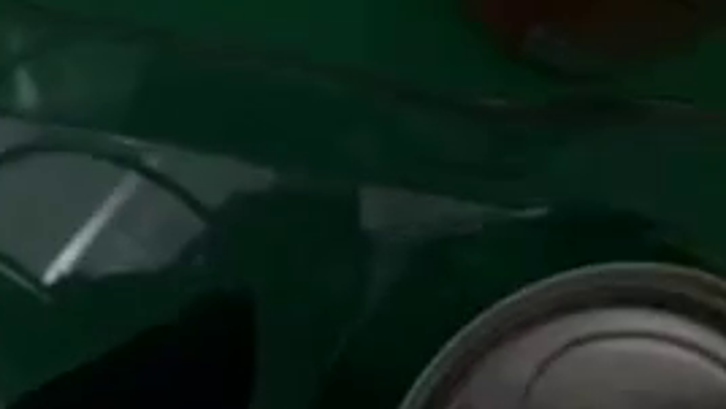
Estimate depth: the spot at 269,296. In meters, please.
0.218 meters

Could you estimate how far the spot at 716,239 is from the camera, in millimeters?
226 millimeters

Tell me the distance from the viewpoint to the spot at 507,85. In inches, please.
8.8 inches

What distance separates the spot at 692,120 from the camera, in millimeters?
226 millimeters

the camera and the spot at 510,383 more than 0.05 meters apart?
Yep

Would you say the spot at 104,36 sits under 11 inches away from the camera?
Yep

